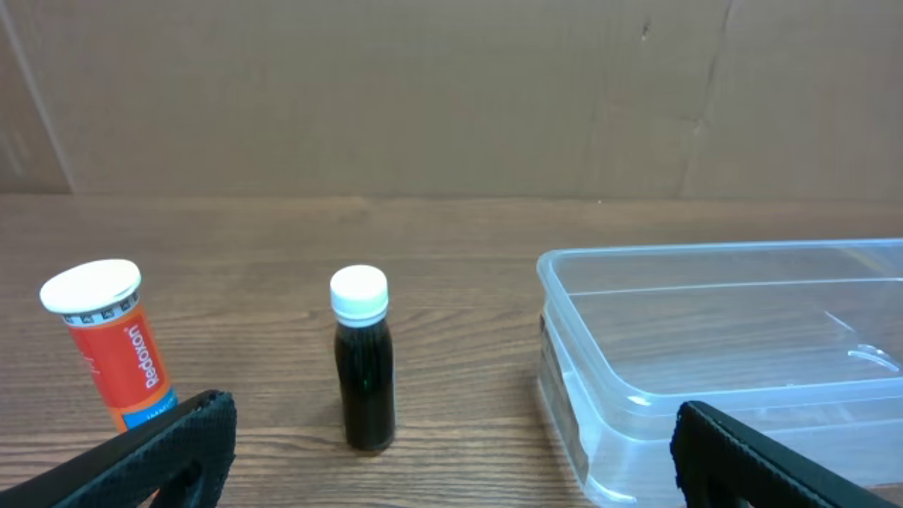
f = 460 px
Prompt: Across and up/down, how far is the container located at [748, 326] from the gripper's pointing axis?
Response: To line the gripper up with the container located at [748, 326] in its own frame, it should move 23.4 centimeters to the right and 13.7 centimeters down.

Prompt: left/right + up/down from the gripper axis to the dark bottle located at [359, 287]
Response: Move 4.8 centimeters to the left and 4.6 centimeters down.

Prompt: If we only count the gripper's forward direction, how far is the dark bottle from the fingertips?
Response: I'd say 13.3 centimeters.

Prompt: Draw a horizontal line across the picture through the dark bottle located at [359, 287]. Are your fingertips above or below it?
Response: In the picture, the fingertips are below the dark bottle located at [359, 287].

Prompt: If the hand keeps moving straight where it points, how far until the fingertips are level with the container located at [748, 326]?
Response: 22.8 centimeters ahead.

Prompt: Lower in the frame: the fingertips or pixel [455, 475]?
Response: Pixel [455, 475] is lower in the frame.

